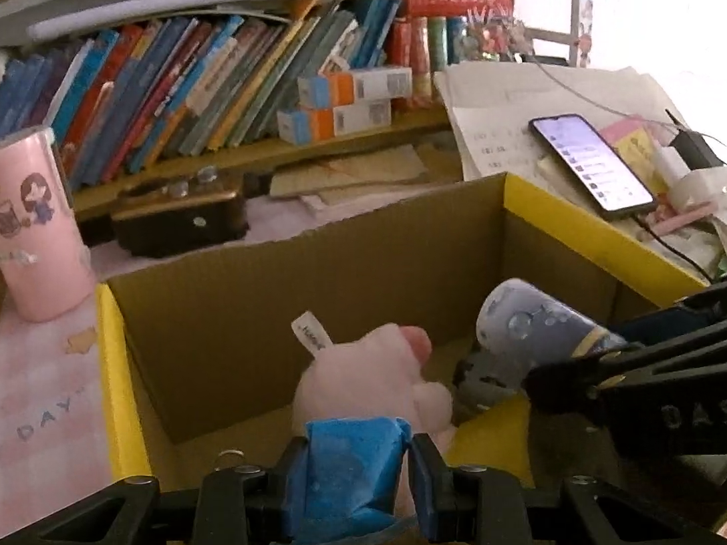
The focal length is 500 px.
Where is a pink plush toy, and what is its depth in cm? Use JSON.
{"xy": [371, 377], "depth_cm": 21.2}
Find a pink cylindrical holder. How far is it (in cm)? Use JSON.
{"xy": [34, 238], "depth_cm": 34.4}
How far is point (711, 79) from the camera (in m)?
1.24
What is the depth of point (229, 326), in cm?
24.3
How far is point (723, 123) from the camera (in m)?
1.19
